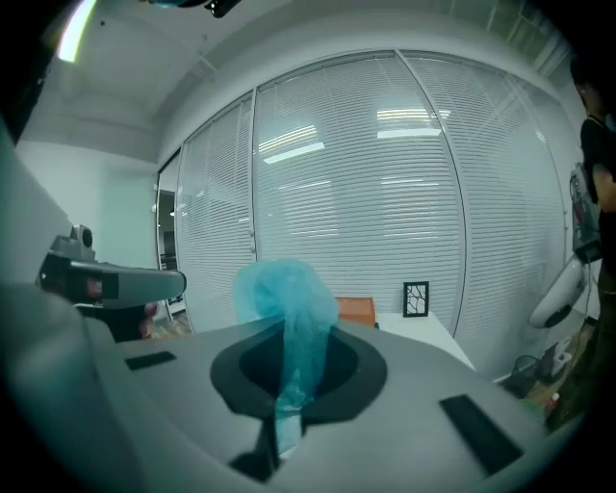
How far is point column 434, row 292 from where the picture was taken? About 50.6cm.
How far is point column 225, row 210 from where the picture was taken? About 92.1cm.
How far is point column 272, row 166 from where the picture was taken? About 77.0cm.
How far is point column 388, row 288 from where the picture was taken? About 58.4cm.
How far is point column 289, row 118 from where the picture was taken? About 72.4cm.
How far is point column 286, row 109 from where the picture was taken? About 73.1cm.
